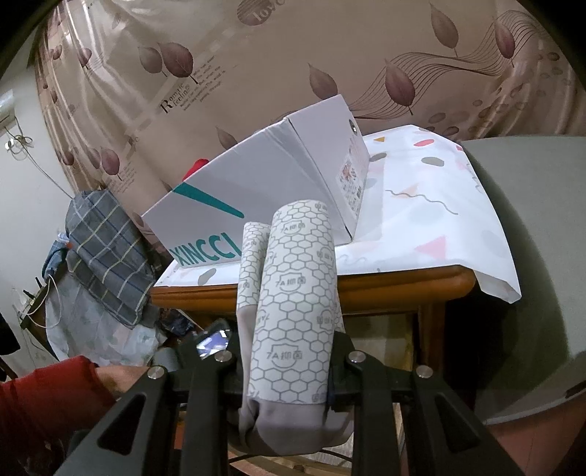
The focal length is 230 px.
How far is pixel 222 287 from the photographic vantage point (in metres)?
0.234

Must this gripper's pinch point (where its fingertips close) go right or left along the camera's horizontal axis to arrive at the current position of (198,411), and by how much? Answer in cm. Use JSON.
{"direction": "left", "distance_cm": 2.7}

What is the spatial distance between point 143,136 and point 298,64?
536 mm

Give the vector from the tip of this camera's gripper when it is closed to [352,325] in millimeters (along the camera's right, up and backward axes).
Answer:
(111, -91, -239)

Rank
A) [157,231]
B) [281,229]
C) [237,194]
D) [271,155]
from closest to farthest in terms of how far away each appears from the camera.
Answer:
1. [281,229]
2. [271,155]
3. [237,194]
4. [157,231]

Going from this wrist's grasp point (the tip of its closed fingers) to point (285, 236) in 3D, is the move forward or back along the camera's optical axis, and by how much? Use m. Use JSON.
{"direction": "back", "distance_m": 0.036}

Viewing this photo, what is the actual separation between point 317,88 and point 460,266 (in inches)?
17.13

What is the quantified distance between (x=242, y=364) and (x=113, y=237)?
47.79 inches

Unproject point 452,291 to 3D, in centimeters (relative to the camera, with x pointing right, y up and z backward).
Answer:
(10.7, -2.6, -11.8)

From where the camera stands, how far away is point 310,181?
159 mm

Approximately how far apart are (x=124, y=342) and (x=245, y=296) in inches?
48.47

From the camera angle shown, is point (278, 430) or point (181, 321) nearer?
point (278, 430)

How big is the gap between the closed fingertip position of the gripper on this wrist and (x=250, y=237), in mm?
50

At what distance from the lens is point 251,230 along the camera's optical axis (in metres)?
0.121

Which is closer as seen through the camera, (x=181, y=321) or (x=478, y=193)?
(x=478, y=193)

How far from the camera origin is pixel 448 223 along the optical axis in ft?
0.452

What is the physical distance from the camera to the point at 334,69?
1.068ft

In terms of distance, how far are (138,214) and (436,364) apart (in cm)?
105.3

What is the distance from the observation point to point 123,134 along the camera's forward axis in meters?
0.549

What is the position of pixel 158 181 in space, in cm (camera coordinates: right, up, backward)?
(-45.6, 24.7, -66.0)

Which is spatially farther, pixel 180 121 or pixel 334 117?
pixel 180 121

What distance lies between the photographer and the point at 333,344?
0.288ft

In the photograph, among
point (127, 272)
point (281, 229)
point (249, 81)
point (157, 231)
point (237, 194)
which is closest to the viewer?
point (281, 229)

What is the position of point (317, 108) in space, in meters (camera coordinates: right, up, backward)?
(0.026, 0.134, -0.178)

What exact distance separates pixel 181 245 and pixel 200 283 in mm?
71

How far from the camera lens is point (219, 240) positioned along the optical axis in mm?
247

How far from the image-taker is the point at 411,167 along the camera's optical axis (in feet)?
0.752
